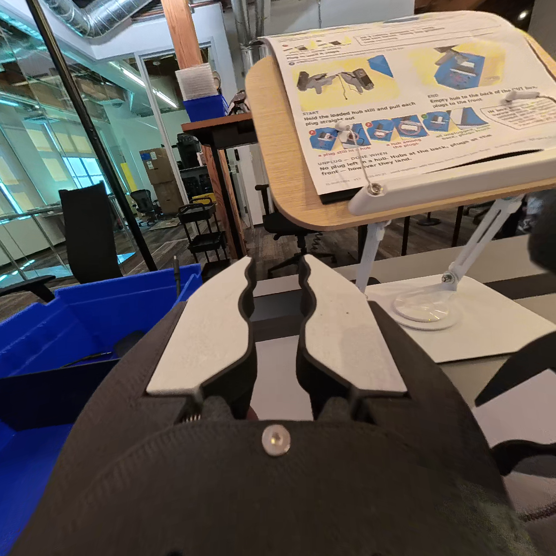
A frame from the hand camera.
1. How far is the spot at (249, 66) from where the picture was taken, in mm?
3351 mm
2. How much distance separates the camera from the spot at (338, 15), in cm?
331.8 cm
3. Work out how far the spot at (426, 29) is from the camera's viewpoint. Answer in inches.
11.0 in
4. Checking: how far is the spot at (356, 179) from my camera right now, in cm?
20.0 cm
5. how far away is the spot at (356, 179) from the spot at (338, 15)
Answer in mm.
4868 mm
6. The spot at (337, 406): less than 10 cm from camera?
Yep
